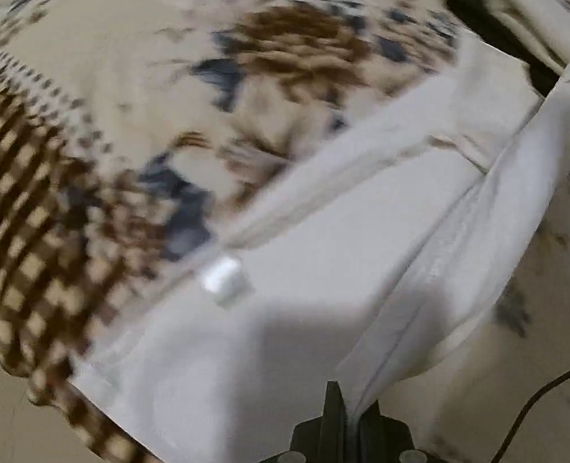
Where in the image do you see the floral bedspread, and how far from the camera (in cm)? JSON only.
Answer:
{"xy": [208, 15], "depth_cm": 30.9}

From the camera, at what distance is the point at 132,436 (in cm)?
18.4

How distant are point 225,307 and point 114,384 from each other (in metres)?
0.092

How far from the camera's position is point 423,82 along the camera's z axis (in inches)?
13.54

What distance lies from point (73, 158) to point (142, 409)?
194 mm

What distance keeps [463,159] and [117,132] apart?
0.314m

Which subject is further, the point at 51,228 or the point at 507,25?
the point at 507,25

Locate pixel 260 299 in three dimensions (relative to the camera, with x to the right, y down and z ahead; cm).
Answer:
(-1.7, 4.4, 22.7)

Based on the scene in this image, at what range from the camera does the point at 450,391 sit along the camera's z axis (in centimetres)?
23.5

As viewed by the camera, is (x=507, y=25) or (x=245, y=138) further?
(x=507, y=25)

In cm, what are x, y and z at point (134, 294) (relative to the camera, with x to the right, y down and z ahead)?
(-10.2, 3.7, 21.6)

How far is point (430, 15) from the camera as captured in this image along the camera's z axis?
398 mm

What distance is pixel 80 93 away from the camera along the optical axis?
0.255 m

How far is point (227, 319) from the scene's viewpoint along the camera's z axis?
0.218 meters

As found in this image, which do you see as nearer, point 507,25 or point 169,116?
point 169,116

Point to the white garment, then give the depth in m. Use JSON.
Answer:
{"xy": [299, 277], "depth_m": 0.237}

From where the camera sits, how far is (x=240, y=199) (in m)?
0.253

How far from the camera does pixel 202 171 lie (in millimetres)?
256

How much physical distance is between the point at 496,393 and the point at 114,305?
32.0cm
